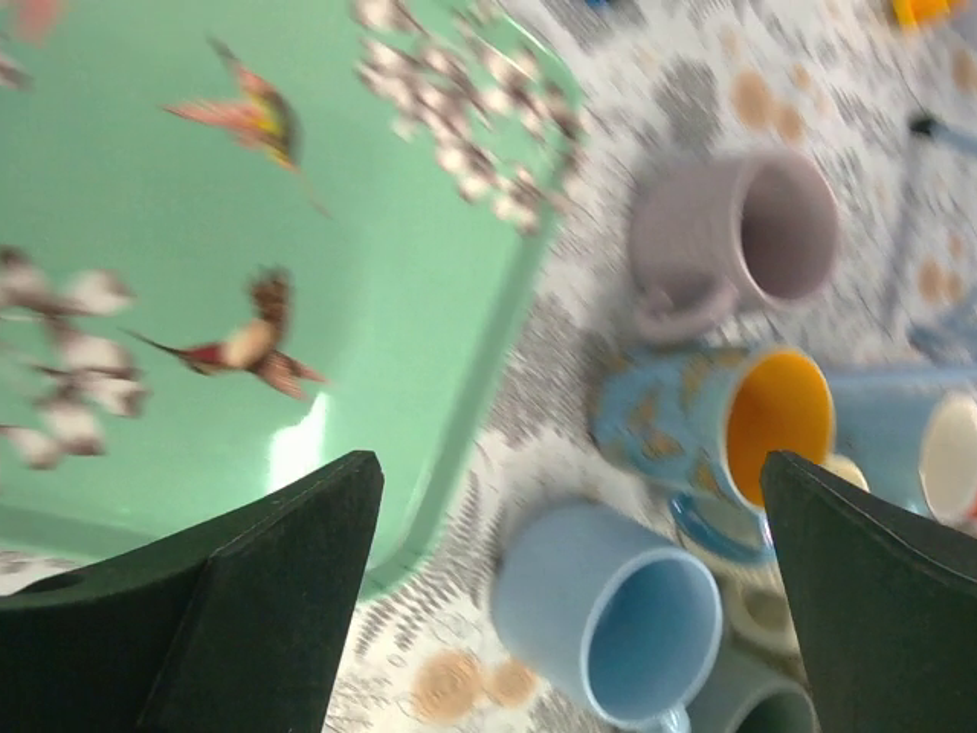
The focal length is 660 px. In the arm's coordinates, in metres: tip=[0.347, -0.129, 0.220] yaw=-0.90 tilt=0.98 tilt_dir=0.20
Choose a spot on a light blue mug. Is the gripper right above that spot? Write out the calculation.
Light blue mug: pixel (615, 657)
Going straight down, the gripper lands at: (344, 396)
Error right in the image ≈ 0.140 m
Error up in the image ≈ -0.155 m
Image right, in the arm's axes = (cos(yaw), sin(yaw)) = (cos(-0.90), sin(-0.90)) = (0.622, -0.783)
Image up, in the arm's axes = (-sin(yaw), cos(yaw)) = (0.783, 0.622)
Move = error right · image right + error up · image up = 0.140 · (0.622, -0.783) + (-0.155) · (0.783, 0.622) = (-0.034, -0.206) m
Goal = tip + move = (0.347, -0.129) + (-0.034, -0.206) = (0.313, -0.335) m
Length of the move = √((-0.034)² + (-0.206)²) = 0.209 m
Lined up (within 0.02 m)? 0.209 ≥ 0.02, so no
